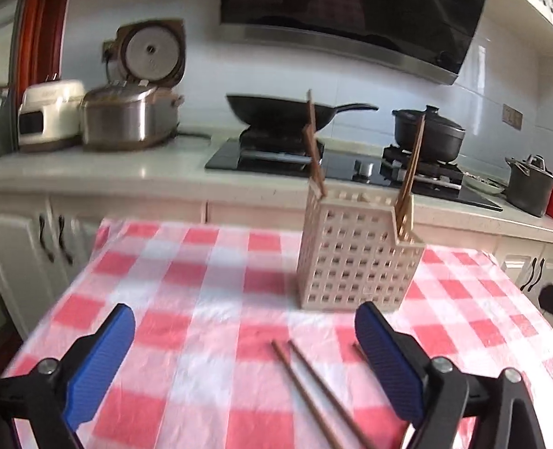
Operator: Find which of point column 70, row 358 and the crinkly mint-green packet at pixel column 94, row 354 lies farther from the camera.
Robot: can't see any crinkly mint-green packet
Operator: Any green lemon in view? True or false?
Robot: false
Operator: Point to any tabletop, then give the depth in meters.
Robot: column 200, row 295, 0.35 m
